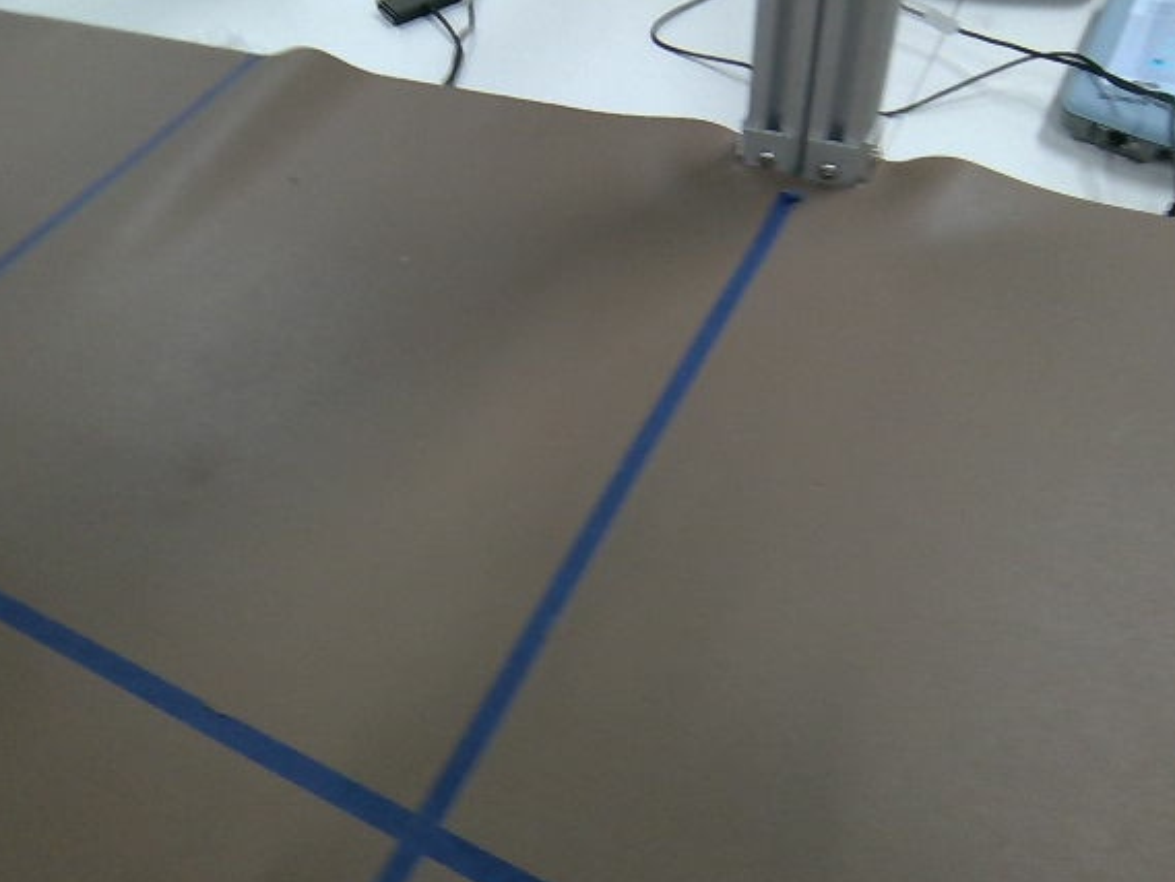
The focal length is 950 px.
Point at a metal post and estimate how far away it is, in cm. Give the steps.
Location: (827, 15)
Opposite edges: (755, 55), (883, 76)
Size in the image = sqrt((883 - 755)**2 + (76 - 55)**2) = 130 px
True size ~ 6.1 cm
Distance from the camera = focal length * true size / size in the image = 950 * 6.1 / 130 = 44.6 cm
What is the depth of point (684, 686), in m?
0.339
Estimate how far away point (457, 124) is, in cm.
57.8
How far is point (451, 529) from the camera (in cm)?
39.3
